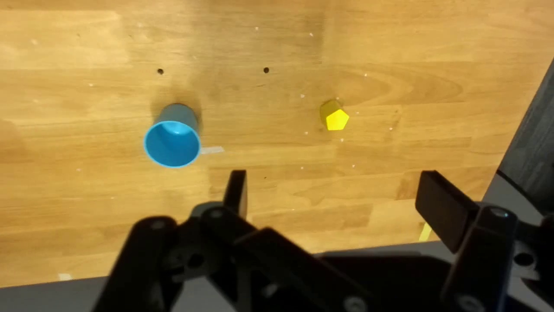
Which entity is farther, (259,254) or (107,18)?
(107,18)

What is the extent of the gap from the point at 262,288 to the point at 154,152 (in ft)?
1.401

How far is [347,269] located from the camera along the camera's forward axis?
9.1 cm

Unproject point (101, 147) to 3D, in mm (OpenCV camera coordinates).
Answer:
(-300, -17, 538)

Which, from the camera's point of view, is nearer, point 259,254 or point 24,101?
point 259,254

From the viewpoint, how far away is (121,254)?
9.2 cm

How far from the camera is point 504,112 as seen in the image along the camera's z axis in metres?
0.635

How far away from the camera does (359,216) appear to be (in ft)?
2.373

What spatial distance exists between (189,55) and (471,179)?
2.128 feet

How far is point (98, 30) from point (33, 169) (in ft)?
0.898

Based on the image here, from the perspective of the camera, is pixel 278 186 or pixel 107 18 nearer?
pixel 107 18

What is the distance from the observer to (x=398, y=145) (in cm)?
63.4

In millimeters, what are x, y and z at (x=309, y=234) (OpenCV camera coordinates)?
(70, 178, 731)

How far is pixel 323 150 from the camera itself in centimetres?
61.2

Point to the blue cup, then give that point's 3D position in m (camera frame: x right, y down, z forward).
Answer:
(173,135), at (-0.176, -0.037, 0.529)

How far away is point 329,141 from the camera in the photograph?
1.975 feet

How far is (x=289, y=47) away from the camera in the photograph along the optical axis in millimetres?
497

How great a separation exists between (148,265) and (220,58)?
0.445 metres

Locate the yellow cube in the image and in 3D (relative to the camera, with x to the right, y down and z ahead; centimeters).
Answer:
(335, 116), at (9.6, -6.9, 53.9)
